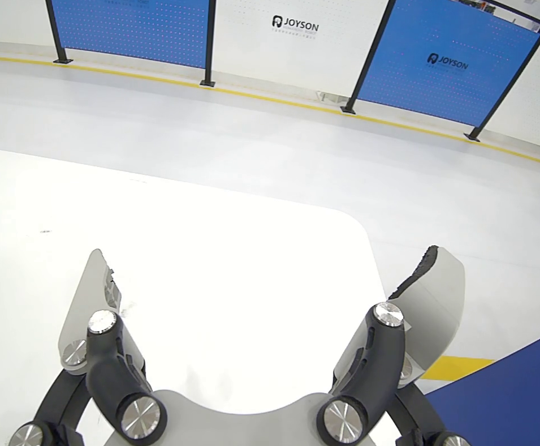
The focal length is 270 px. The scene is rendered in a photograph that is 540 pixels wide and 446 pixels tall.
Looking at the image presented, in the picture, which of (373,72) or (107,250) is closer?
(107,250)

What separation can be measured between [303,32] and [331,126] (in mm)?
791

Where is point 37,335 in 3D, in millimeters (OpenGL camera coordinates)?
(-222, -107, -235)

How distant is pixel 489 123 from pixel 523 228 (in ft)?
5.052

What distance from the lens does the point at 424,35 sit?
229.8 cm

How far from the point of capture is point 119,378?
67mm

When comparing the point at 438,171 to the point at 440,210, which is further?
the point at 438,171

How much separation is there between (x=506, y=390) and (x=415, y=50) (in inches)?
107.36

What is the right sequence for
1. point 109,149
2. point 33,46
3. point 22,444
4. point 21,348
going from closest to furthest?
point 22,444 → point 21,348 → point 109,149 → point 33,46

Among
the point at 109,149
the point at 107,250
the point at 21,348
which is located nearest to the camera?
the point at 21,348

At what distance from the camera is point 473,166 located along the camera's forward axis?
2.498 meters

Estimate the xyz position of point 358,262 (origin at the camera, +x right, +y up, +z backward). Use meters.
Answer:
(0.118, -0.055, -0.376)

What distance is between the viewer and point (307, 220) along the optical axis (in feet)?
1.372

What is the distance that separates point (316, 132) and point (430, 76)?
128.0 centimetres

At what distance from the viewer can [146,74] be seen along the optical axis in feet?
8.076

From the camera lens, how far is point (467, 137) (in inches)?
117.04

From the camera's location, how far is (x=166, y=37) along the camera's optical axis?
7.340 feet

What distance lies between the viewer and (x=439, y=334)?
0.085 metres

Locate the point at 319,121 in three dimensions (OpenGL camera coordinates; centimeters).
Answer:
(41.4, 89.4, -243.6)

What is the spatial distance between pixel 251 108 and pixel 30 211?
2253mm

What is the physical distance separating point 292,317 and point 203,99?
242.1 cm

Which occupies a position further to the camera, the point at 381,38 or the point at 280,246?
the point at 381,38

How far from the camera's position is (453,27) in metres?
2.259
